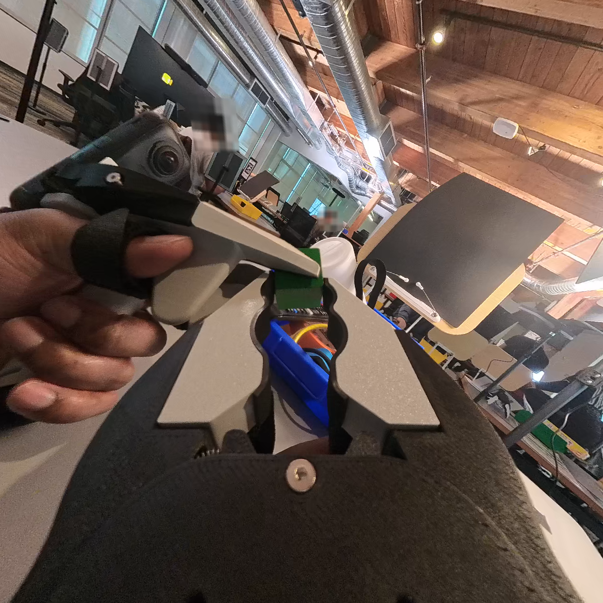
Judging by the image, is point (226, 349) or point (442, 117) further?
point (442, 117)

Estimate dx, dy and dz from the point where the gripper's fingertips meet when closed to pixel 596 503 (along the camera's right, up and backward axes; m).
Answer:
(1.463, -1.018, -1.101)

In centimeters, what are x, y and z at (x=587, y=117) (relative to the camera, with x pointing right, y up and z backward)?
(279.7, 179.8, -247.7)

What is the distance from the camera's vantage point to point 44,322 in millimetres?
121

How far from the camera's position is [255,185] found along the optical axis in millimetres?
3016

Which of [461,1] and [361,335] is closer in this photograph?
[361,335]

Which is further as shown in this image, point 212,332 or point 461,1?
point 461,1

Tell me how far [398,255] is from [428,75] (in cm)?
390.3

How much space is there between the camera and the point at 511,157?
3722mm

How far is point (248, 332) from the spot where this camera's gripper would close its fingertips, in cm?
6.9

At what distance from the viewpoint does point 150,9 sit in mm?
4513

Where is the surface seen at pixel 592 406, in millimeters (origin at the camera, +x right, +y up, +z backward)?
(2765, -994, -2401)

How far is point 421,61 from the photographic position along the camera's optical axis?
2515mm

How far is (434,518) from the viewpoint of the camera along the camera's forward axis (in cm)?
4.5

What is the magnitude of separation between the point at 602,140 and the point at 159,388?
13.343ft

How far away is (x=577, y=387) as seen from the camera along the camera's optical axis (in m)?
0.57

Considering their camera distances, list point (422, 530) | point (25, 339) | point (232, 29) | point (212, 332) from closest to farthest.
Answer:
point (422, 530), point (212, 332), point (25, 339), point (232, 29)

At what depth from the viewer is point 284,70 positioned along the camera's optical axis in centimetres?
467.2

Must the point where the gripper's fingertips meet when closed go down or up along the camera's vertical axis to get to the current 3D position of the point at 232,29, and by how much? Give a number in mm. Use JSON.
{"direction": "up", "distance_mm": 4605}

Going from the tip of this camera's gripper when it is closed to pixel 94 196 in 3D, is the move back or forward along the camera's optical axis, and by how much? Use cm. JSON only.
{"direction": "back", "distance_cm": 3.4}

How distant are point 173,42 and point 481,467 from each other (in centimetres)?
743.4

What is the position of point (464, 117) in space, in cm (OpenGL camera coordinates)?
(239.1, 270.1, -372.2)

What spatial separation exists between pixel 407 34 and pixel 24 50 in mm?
5410

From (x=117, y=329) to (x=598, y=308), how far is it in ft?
21.14

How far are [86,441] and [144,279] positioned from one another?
0.354 feet

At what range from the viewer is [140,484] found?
0.05 m

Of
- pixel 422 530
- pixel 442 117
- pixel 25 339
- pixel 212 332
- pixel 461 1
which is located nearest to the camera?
pixel 422 530
